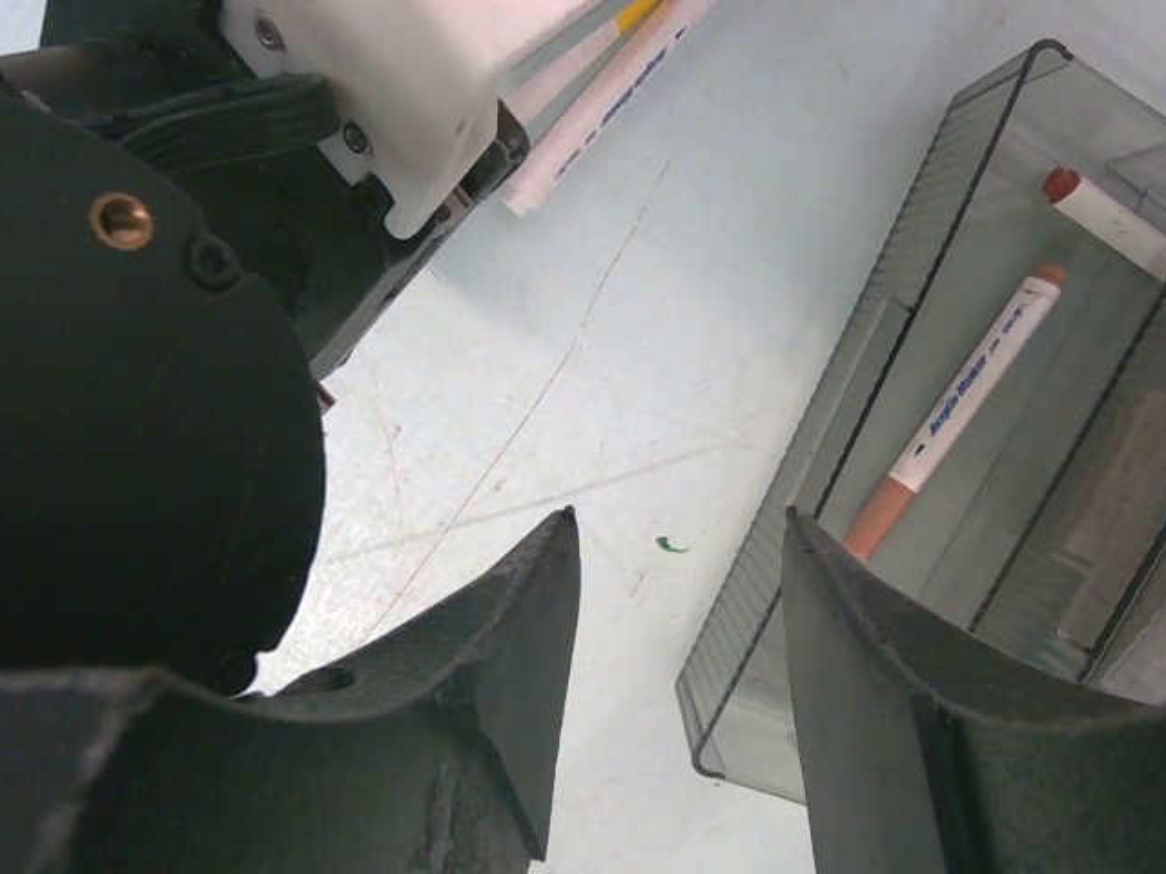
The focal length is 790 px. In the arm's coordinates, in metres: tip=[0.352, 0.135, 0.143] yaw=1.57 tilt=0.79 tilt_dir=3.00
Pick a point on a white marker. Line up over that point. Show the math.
White marker: at (1021, 317)
Where the gripper would land: (632, 442)
Gap right in the image ≈ 0.133 m
Gap up in the image ≈ 0.044 m
Image right, in the arm's axes = (cos(yaw), sin(yaw)) = (cos(1.57), sin(1.57)) = (0.001, 1.000)
Image up, in the arm's axes = (-sin(yaw), cos(yaw)) = (-1.000, 0.001)
Move = gap right × image right + gap up × image up = 0.133 × (0.001, 1.000) + 0.044 × (-1.000, 0.001) = (-0.044, 0.133) m
Goal = tip + move = (0.352, 0.135) + (-0.044, 0.133) = (0.308, 0.268) m
Distance to move = √((-0.044)² + 0.133²) = 0.140 m
Lined up before the move (within 0.02 m)? 0.140 ≥ 0.02, so no
